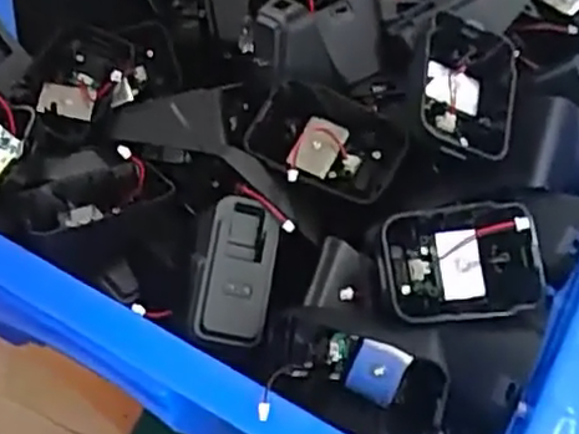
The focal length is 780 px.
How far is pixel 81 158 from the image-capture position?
1.244ft

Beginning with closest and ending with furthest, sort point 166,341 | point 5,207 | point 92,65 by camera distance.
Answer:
point 166,341 < point 5,207 < point 92,65

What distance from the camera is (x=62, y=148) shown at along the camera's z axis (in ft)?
1.239

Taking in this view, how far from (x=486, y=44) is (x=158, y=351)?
20.1 cm

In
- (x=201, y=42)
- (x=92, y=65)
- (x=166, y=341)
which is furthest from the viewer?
(x=201, y=42)

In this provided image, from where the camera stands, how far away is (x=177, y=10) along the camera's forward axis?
1.596ft

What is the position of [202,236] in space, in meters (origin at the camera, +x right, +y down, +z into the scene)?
(-0.038, 0.009, 0.334)

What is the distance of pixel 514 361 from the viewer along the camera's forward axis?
1.015 ft

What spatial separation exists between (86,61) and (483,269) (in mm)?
235

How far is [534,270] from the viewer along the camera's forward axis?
0.327 meters

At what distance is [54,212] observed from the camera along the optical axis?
36.4 cm

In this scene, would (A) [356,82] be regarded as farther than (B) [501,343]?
Yes

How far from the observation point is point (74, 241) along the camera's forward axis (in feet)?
1.201

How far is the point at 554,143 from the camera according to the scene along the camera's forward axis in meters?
0.351

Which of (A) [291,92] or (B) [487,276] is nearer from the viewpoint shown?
(B) [487,276]

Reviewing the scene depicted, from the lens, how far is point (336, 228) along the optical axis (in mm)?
341

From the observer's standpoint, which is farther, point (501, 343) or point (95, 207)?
point (95, 207)

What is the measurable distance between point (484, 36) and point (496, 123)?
42mm

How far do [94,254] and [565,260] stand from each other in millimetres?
216

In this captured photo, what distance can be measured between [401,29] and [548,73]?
7.3cm

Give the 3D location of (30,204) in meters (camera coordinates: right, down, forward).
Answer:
(-0.123, -0.006, 0.363)

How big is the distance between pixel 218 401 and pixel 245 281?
5.6 centimetres

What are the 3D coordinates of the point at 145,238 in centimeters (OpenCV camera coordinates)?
(-6.8, 1.0, 36.3)
